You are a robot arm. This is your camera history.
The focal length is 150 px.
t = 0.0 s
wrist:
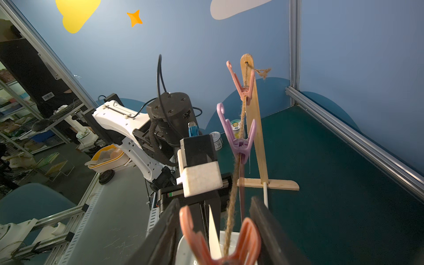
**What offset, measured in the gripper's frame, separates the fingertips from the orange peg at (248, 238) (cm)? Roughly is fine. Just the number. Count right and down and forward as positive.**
[2, 0, -2]

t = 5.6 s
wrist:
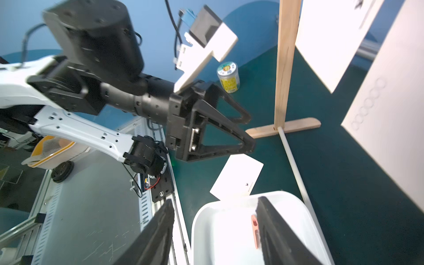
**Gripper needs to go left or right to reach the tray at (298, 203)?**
right

